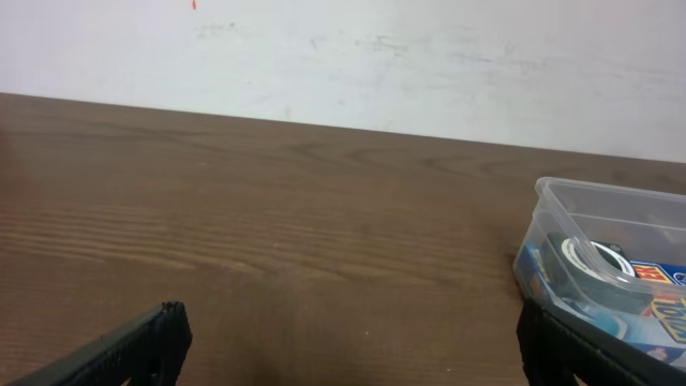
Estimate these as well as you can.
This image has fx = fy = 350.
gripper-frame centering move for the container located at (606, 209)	right by 24.7cm and down by 8.5cm
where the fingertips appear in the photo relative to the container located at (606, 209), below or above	below
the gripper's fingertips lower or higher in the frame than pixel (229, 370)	higher
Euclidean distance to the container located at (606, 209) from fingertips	34.0cm
